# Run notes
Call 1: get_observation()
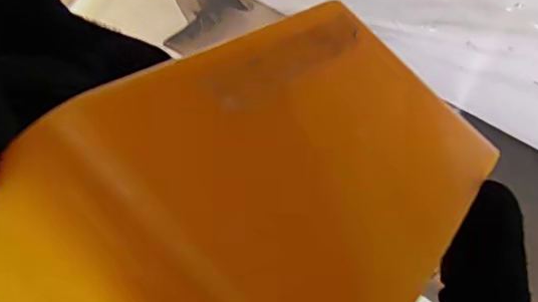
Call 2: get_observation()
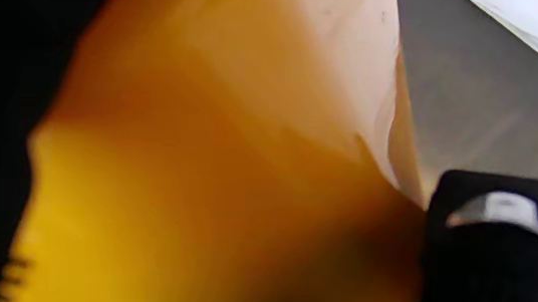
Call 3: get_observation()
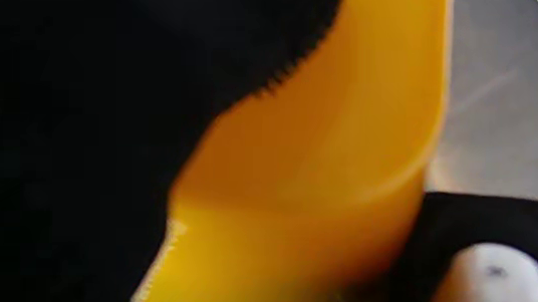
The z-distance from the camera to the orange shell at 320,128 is 3 in.
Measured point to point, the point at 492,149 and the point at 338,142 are 17 in apart.
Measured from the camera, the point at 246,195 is 3 in away.
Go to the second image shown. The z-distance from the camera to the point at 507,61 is 19 in.
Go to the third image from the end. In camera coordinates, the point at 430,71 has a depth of 20 in.
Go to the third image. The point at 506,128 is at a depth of 18 in.
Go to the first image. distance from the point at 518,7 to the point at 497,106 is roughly 9 in
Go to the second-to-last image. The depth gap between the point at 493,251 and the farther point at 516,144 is 16 in.
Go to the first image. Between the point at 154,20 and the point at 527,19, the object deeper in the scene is the point at 154,20.
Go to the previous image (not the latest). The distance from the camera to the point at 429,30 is 20 in.
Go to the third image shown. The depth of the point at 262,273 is 3 in.
